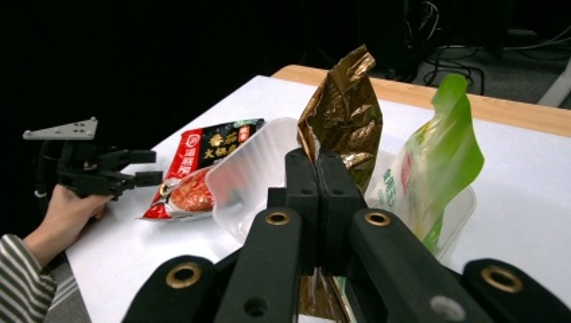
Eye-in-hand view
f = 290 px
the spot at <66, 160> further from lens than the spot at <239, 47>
Nope.
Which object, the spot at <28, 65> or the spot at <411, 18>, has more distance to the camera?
The spot at <411, 18>.
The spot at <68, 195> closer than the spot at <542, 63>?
Yep.
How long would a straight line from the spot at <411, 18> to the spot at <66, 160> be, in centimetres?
~178.2 cm.
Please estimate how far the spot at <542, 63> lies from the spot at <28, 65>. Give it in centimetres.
~210.3 cm.
